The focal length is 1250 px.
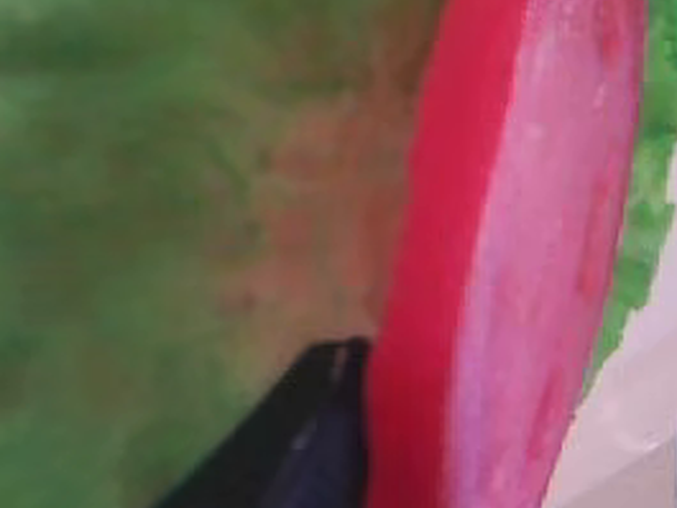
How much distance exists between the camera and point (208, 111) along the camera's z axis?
0.146m

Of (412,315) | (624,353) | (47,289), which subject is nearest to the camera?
(412,315)

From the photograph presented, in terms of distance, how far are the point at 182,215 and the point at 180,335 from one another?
1.6 centimetres

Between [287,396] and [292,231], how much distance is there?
5.2 centimetres

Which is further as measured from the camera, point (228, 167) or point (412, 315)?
point (228, 167)

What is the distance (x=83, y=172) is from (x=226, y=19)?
0.074 feet

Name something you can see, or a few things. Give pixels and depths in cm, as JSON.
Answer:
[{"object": "red tomato slice", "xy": [507, 315], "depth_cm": 10.9}, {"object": "green lettuce leaf", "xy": [88, 215], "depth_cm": 14.4}]

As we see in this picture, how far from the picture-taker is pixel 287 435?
100mm

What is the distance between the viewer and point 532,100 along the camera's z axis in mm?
105

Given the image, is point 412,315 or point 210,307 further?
point 210,307

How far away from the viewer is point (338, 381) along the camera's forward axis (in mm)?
109

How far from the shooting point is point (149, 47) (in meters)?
0.139

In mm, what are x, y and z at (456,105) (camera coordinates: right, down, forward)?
(9, -12, 101)

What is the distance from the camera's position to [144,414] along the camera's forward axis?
6.25 inches

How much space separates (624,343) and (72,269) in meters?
0.118

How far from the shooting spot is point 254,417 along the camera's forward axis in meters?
0.105

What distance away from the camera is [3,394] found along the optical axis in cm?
14.8

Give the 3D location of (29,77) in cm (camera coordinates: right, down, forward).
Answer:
(-3.1, -1.8, 13.4)
